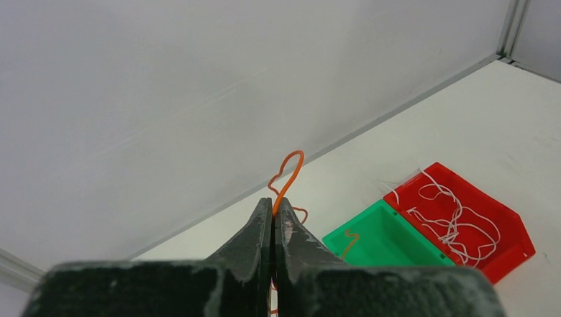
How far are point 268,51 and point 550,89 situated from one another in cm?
62.4

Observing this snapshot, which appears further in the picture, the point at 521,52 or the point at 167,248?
the point at 521,52

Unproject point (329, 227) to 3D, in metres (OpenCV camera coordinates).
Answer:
(0.092, 0.129, 0.578)

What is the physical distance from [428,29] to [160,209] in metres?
0.688

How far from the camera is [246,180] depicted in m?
0.691

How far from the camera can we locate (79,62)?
428 millimetres

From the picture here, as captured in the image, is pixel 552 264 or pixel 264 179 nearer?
pixel 552 264

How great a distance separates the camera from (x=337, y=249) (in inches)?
18.28

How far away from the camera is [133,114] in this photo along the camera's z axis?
500 millimetres

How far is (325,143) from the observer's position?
73.6 cm

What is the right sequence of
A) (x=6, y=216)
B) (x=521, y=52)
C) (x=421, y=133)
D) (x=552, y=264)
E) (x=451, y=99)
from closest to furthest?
(x=552, y=264), (x=6, y=216), (x=421, y=133), (x=451, y=99), (x=521, y=52)

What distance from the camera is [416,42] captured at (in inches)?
26.95

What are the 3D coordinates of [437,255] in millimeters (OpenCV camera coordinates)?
(215, 133, 420)

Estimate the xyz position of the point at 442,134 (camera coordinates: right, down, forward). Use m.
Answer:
(0.347, -0.051, 0.665)

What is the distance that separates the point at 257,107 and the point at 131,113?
220 millimetres

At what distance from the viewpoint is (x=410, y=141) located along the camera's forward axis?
26.56 inches

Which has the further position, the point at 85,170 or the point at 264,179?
the point at 264,179

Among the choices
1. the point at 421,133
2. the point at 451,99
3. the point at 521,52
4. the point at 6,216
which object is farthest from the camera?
the point at 521,52

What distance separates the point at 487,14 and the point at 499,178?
424 mm

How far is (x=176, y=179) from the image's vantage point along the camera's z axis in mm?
608

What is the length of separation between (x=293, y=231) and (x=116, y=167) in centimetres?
52.5

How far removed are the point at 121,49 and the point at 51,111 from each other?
136 mm

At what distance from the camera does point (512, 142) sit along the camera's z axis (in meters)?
0.606
